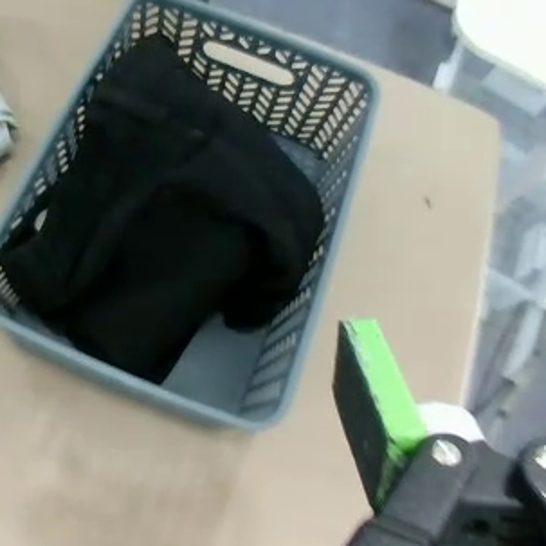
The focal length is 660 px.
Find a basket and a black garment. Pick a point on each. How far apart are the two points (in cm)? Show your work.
Basket: pixel (236, 379), depth ≈ 51.8 cm
Black garment: pixel (179, 222), depth ≈ 43.5 cm
Difference across the image ≈ 14.2 cm
Depth difference = 51.8 - 43.5 = 8.3 cm
Straight-line distance = √(difference across the image² + depth difference²) = √(14.2² + 8.3²) = 16.4 cm
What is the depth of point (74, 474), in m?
0.47
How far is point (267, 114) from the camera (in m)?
0.61
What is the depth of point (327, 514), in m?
0.48
